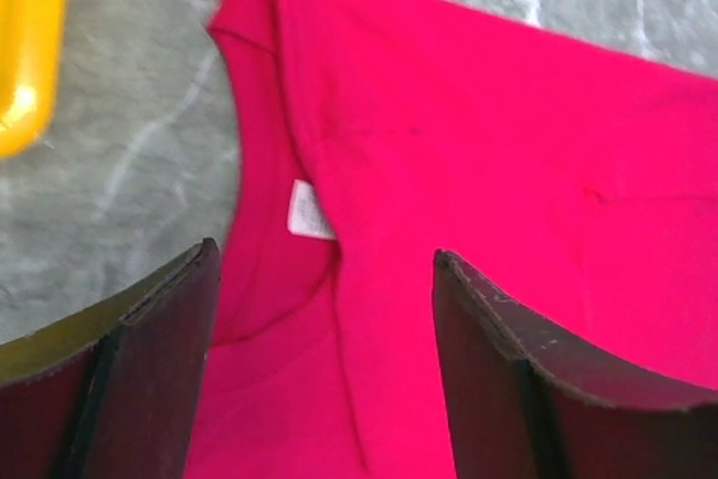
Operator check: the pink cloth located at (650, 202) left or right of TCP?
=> right
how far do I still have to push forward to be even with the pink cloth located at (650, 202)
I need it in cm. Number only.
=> 18.9
